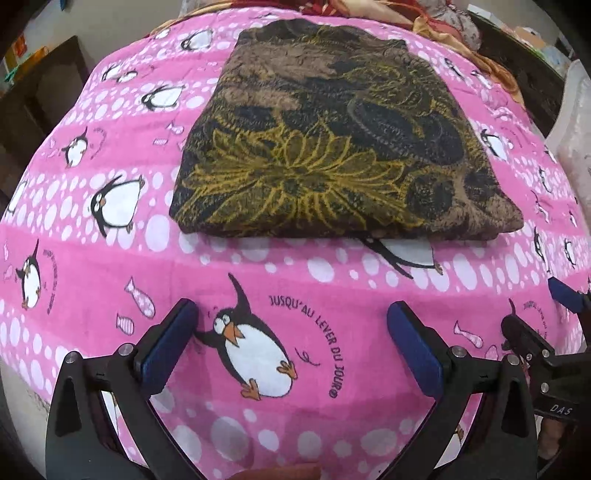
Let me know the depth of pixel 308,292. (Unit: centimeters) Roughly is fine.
11 centimeters
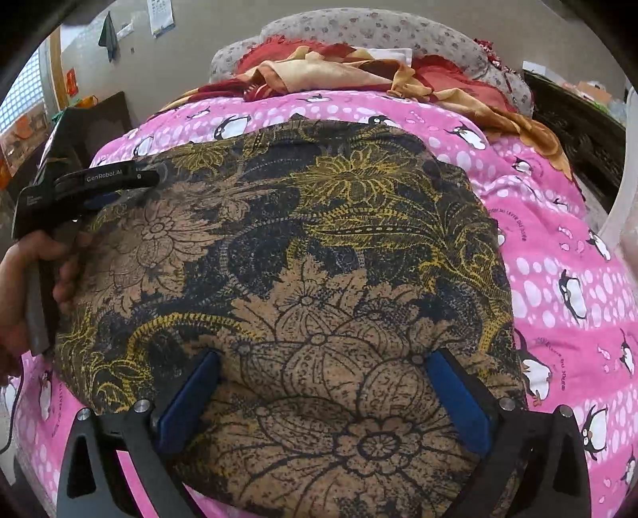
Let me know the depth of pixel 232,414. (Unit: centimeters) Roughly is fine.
9 centimeters
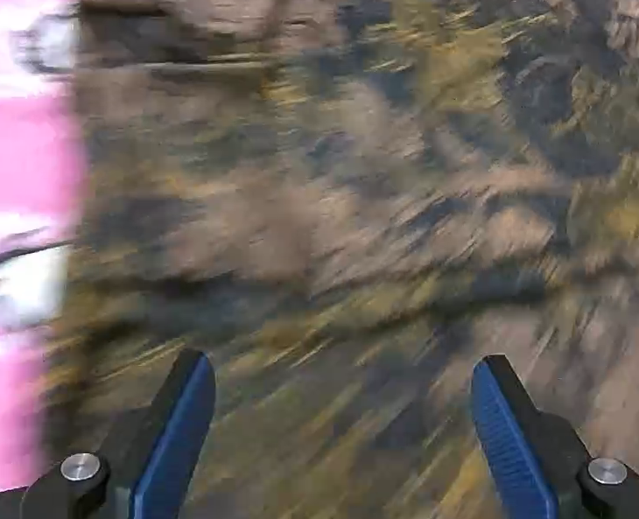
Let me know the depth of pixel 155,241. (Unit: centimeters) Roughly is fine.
19 centimeters
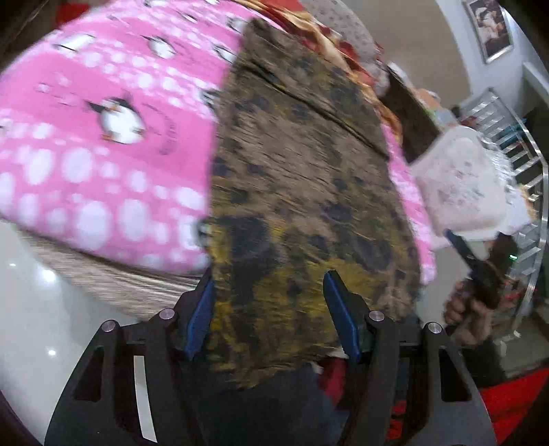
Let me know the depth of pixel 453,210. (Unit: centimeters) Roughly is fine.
60 centimeters
